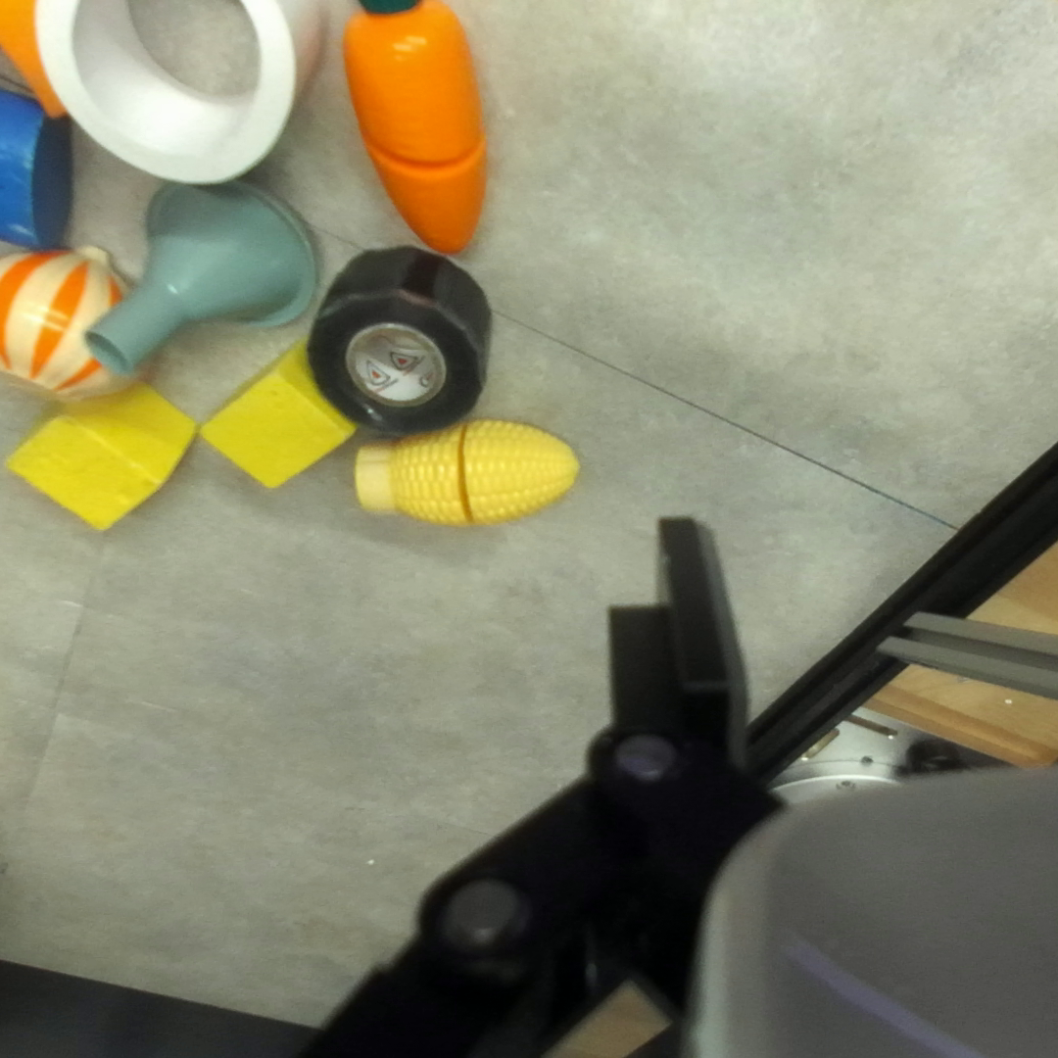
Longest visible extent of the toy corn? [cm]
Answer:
7.9
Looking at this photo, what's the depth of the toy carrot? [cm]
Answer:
28.0
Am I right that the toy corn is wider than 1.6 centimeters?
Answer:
yep
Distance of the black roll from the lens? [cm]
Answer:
32.8
